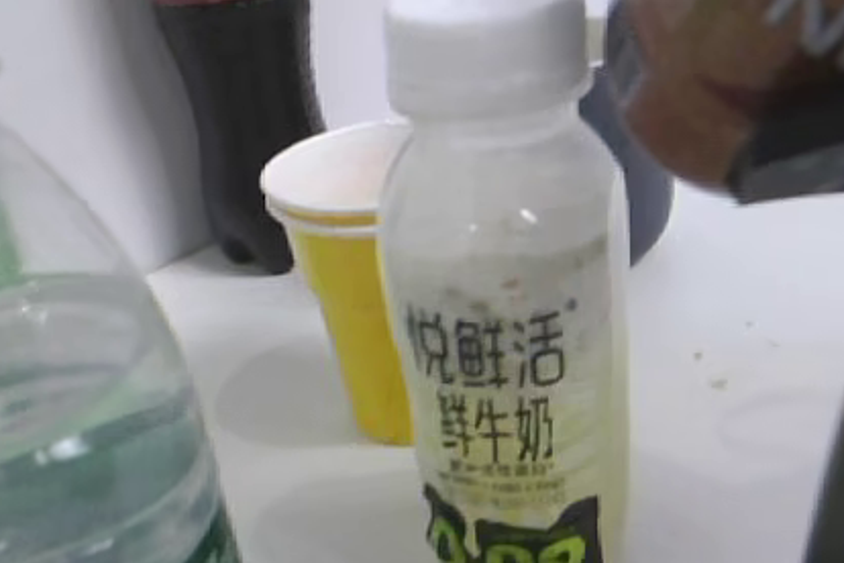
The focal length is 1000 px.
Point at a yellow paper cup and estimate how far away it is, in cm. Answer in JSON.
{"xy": [355, 264], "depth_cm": 28.2}
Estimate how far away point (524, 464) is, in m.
0.218
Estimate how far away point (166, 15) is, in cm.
39.1
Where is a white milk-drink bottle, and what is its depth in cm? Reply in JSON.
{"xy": [508, 306], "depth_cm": 19.8}
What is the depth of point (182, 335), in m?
0.403
